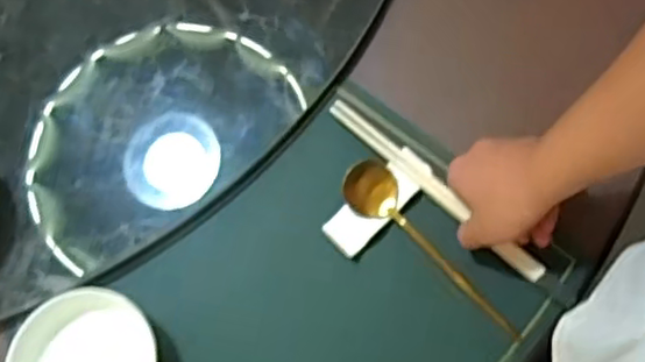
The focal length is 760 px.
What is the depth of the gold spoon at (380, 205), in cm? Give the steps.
Edge pixels: (367, 159), (513, 342)
Real size across the line of sight ~ 20.4 cm
Size in the image = sqrt((513 - 367)**2 + (342 - 159)**2) = 234 px
Distance from the camera = focal length * real size / size in the image = 760 * 20.4 / 234 = 66.3 cm
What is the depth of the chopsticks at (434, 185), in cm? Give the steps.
Edge pixels: (333, 99), (538, 282)
Real size across the line of sight ~ 24.2 cm
Size in the image = sqrt((538 - 333)**2 + (282 - 99)**2) = 275 px
Distance from the camera = focal length * real size / size in the image = 760 * 24.2 / 275 = 66.9 cm
